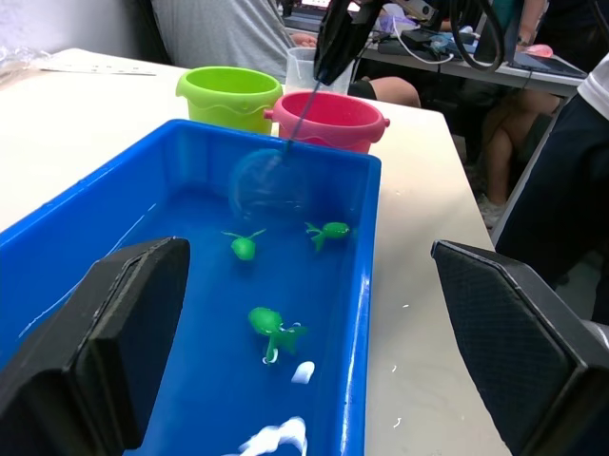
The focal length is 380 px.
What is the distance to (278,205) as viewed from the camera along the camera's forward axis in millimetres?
345

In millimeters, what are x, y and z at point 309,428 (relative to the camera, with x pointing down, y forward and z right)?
(104, 193, 4)

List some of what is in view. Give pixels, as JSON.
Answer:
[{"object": "clear cup", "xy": [305, 66]}]

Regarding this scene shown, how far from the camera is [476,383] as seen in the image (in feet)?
0.26

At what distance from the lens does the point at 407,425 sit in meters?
0.21

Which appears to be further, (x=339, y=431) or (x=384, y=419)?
(x=384, y=419)

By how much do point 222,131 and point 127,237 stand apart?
0.12 m

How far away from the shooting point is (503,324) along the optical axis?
6.9 cm

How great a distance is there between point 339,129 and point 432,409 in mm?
226

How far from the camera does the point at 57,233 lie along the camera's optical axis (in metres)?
0.23

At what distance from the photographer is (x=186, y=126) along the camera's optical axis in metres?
0.33

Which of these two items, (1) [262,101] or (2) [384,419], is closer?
(2) [384,419]

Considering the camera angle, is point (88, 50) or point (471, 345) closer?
point (471, 345)

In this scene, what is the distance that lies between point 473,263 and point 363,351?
102 millimetres

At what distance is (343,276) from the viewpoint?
27.9cm

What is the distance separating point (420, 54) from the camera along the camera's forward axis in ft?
3.88

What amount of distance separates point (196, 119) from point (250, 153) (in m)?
0.11

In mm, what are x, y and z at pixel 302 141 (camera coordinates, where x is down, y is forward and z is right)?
(-78, 340, 0)
